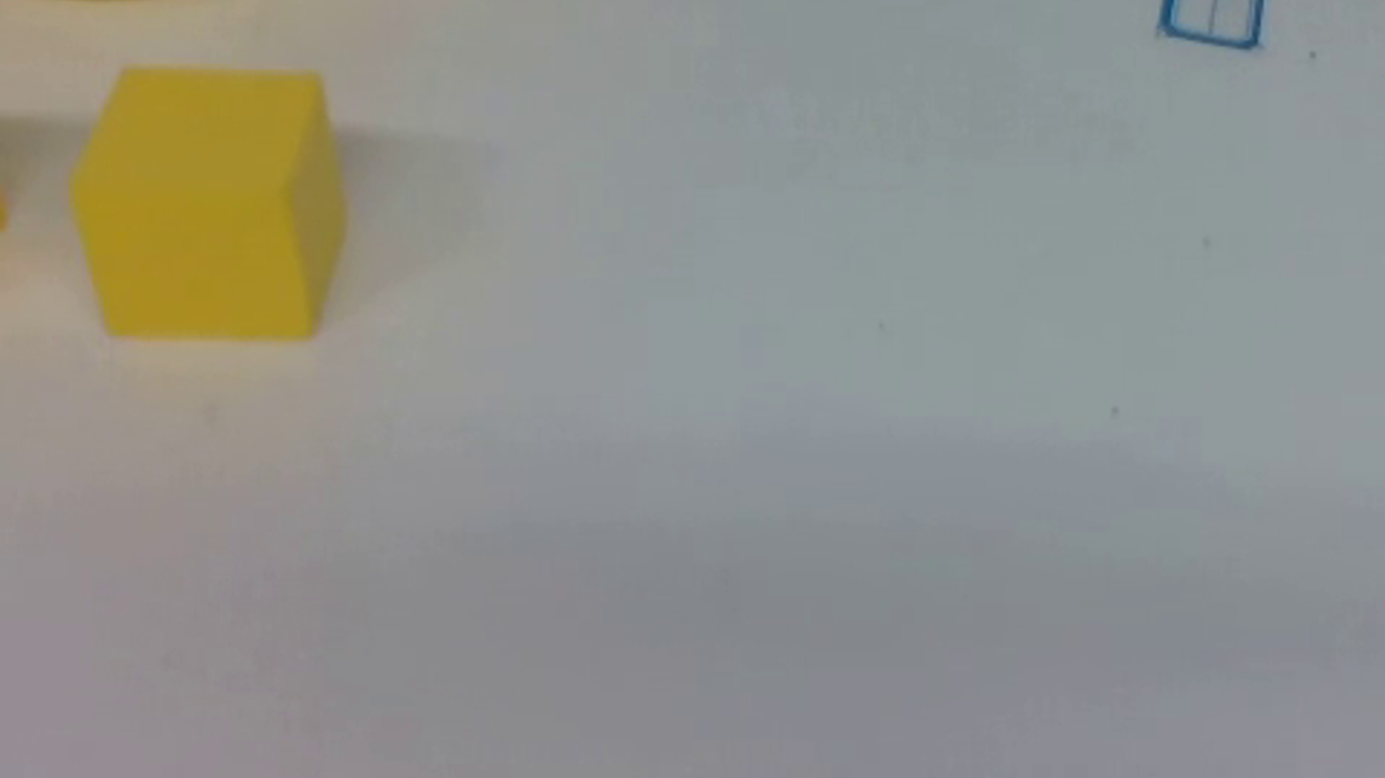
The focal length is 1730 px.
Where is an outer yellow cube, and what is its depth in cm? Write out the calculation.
Position in the image: (209, 201)
Edges: (76, 203), (342, 203)
Apparent size = 342 − 76 = 266 px
True size ≈ 5.0 cm
Distance from the camera = focal length × true size ÷ apparent size = 1730 × 5.0 ÷ 266 = 32.5 cm
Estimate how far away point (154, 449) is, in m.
0.309
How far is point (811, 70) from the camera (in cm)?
41.3
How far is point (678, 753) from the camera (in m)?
0.276
